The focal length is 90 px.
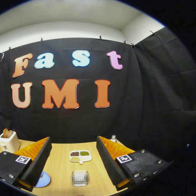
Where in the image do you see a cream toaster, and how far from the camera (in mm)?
[8, 142], 273 mm

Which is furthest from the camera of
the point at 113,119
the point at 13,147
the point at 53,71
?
the point at 113,119

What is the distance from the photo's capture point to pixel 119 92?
92.6cm

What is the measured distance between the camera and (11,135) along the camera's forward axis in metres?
0.353

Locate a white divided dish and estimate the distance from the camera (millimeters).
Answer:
(80,155), 478 millimeters

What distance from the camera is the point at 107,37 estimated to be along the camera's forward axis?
99.6cm

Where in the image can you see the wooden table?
(61, 169)

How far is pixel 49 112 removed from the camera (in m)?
0.710

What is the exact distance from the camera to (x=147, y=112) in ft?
3.144

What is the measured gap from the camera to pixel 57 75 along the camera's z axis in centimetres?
75.5

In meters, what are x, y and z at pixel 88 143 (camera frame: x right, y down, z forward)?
(-0.065, 0.463, 0.707)

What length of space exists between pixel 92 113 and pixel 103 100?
0.602ft

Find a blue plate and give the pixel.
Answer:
[45, 179]

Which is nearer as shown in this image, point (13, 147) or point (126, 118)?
point (13, 147)

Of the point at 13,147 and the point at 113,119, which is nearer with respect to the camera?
the point at 13,147

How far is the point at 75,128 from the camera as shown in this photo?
76.5 cm

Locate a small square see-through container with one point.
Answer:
(80, 178)

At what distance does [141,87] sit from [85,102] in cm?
73.2

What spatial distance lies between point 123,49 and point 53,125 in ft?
4.417

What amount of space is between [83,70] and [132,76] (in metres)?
0.579

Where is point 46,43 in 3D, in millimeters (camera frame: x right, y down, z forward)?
(-542, -769, 741)

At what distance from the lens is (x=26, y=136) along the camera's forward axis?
633mm
